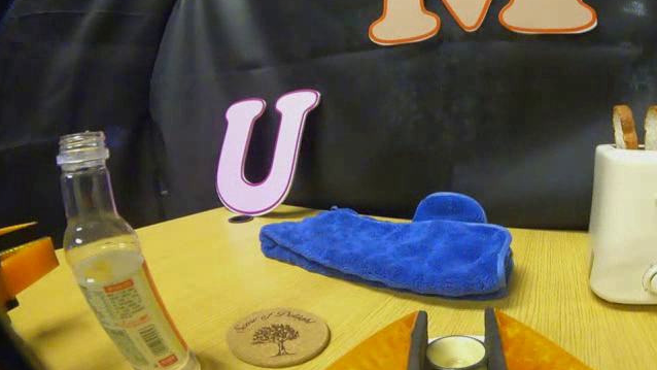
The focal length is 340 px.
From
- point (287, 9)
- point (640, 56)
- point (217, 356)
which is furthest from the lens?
point (287, 9)

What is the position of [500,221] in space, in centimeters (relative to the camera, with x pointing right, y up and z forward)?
(31.3, -8.0, 54.8)

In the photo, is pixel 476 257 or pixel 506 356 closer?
pixel 506 356

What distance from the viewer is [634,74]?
32.3 centimetres

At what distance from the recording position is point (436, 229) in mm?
406

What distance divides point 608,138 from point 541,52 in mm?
202

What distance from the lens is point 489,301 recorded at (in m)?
0.303

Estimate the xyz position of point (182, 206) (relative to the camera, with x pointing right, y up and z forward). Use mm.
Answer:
(-539, -87, 1124)

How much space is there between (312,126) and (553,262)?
1.767 feet

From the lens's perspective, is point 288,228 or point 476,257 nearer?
point 476,257

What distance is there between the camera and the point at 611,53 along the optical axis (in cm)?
33.9

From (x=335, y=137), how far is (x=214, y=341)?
0.491 m

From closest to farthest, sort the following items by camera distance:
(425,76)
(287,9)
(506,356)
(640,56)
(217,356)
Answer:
(506,356) < (217,356) < (640,56) < (425,76) < (287,9)

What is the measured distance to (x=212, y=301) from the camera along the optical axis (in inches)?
14.60

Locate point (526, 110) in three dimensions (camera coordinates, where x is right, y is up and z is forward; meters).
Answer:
(0.316, 0.141, 0.458)

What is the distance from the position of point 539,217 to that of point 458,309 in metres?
0.328

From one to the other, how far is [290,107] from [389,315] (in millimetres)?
537

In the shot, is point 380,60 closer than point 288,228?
No

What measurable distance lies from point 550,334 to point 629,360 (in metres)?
0.081

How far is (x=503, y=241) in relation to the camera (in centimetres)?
32.1

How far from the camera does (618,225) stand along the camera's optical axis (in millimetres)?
216

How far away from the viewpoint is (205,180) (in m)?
0.998

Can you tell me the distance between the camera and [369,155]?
637 mm
